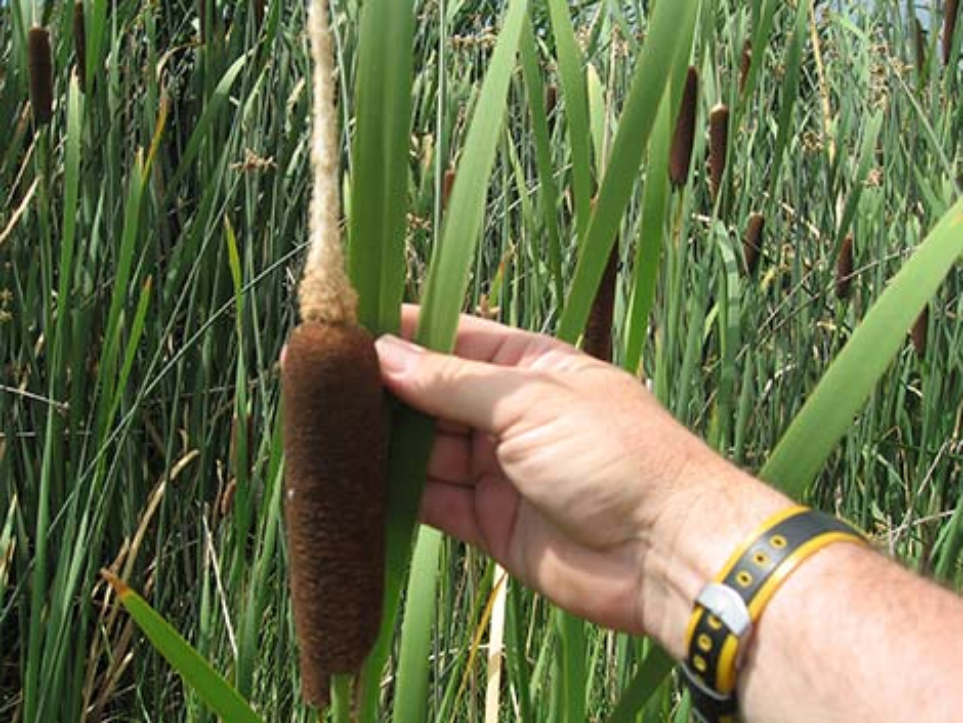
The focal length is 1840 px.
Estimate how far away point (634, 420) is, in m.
0.701
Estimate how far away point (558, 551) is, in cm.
78.2
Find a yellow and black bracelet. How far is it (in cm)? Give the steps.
Location: (748, 603)
Edge pixels: (693, 711), (808, 508)
Apparent span = √((808 − 693)² + (711 − 508)²) = 233 px
Real span ≈ 8.7 cm
Depth = focal length × real span / apparent span = 1840 × 8.7 / 233 = 68.7 cm
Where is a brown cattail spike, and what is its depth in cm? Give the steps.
Location: (332, 496)
Edge pixels: (324, 701), (332, 324)
Apparent span = √((332 − 324)² + (701 − 324)²) = 377 px
Real span ≈ 12.5 cm
Depth = focal length × real span / apparent span = 1840 × 12.5 / 377 = 61.0 cm
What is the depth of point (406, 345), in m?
0.647
